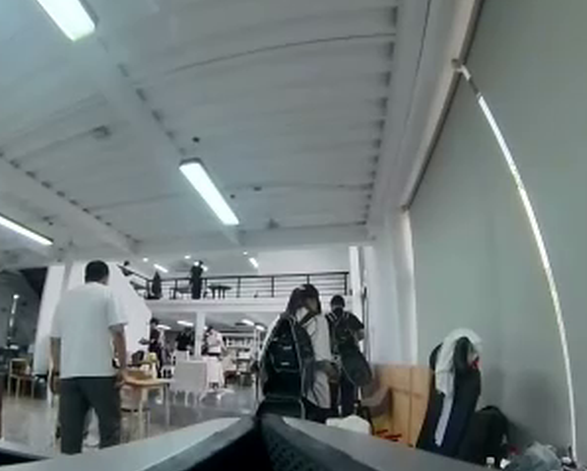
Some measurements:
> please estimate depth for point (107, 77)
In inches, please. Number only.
82.3
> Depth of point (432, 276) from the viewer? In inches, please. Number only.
108.7
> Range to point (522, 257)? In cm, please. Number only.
138.9
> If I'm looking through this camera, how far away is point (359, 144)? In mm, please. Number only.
3155
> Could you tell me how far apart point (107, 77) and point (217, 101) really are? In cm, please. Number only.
98.9
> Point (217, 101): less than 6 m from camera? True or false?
True.
